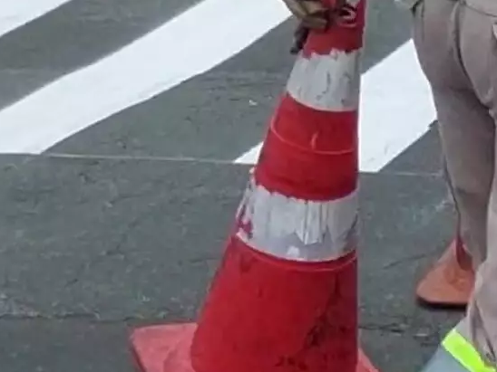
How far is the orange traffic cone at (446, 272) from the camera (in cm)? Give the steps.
Edge pixels: (463, 245), (418, 304)
Real size ≈ 18.9 cm
Size in the image = √((463 - 418)² + (304 - 245)²) = 74 px
Focal length ≈ 1940 px
Depth = focal length · real size / size in the image = 1940 · 18.9 / 74 = 495.5 cm
